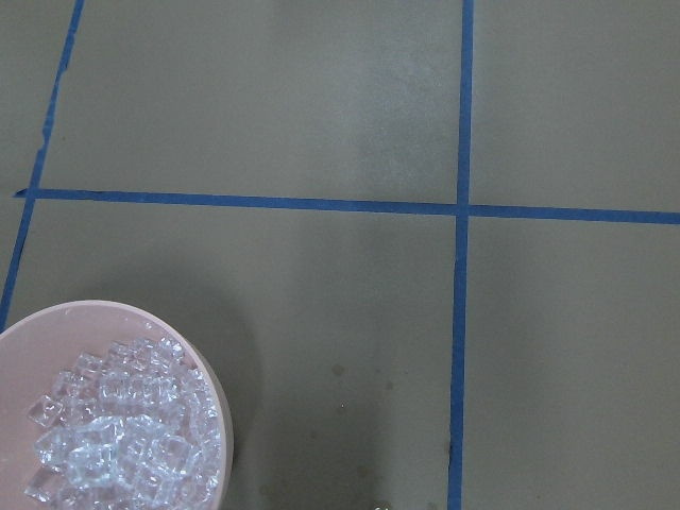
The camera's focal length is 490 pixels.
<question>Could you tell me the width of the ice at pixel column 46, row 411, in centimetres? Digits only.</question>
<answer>2</answer>
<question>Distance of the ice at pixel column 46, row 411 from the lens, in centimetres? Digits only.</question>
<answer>38</answer>
